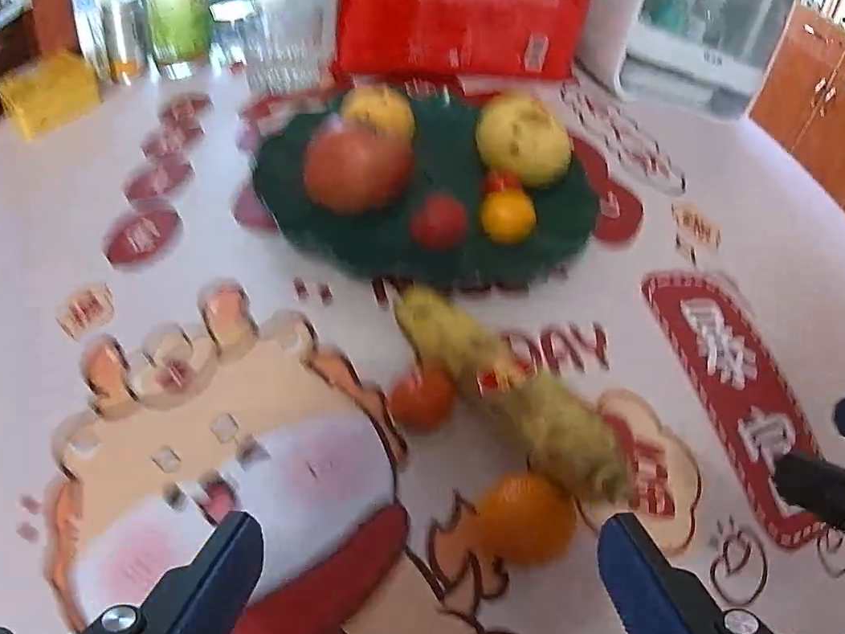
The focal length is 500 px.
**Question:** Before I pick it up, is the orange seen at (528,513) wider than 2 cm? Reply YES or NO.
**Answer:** YES

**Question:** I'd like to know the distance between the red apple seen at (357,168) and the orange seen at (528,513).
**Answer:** 20.5 cm

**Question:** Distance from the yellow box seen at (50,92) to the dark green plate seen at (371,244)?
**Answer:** 42.9 cm

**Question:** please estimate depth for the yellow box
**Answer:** 33.4 cm

